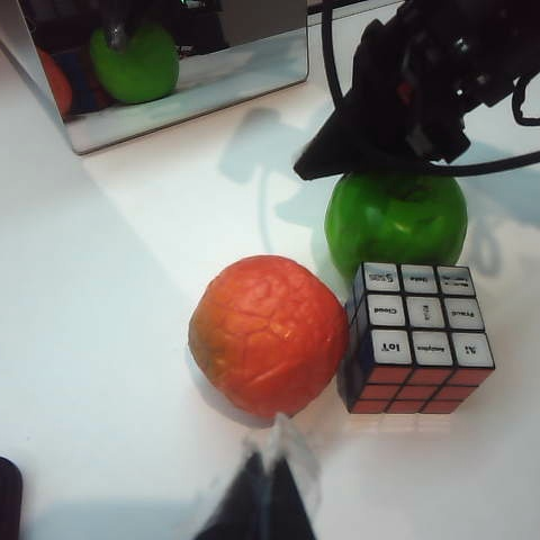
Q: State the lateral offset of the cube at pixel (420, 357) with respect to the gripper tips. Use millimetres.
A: right 54 mm
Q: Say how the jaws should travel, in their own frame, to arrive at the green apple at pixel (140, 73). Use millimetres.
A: left 108 mm, up 30 mm, forward 290 mm
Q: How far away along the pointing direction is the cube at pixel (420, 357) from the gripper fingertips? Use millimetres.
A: approx. 115 mm
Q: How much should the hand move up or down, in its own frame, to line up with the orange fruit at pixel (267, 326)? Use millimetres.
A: down 43 mm
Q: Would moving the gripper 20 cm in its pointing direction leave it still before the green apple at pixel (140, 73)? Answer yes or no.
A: yes
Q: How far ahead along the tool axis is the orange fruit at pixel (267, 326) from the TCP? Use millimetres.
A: approx. 109 mm
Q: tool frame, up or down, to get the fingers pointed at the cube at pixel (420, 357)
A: down
